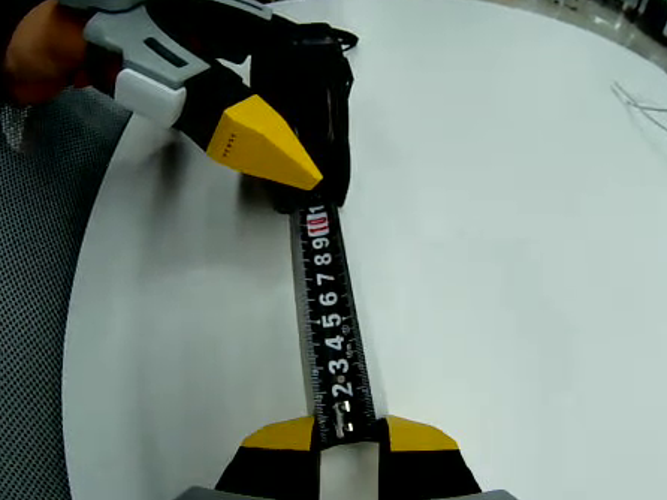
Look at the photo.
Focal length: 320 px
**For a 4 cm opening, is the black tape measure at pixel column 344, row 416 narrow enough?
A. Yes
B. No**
A. Yes

